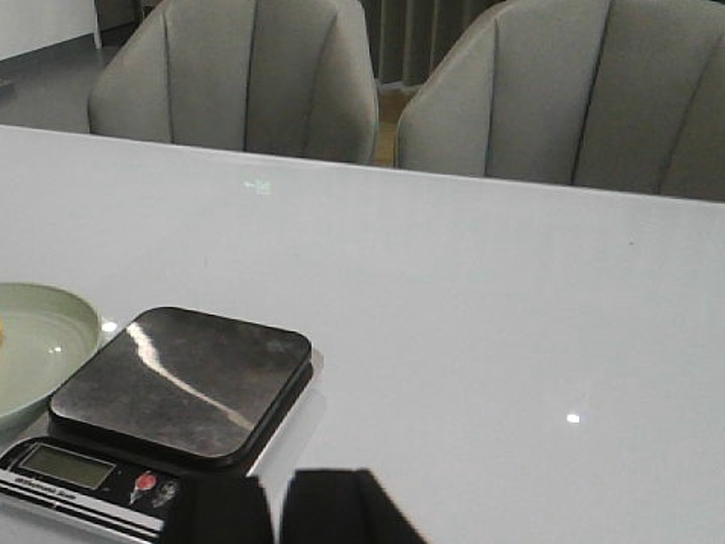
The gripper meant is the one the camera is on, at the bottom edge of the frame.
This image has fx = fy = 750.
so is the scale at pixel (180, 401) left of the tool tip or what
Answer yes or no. yes
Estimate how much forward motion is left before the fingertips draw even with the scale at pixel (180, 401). 317 millimeters
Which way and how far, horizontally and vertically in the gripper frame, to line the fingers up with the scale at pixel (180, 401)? 54 millimeters left, then 136 millimeters down
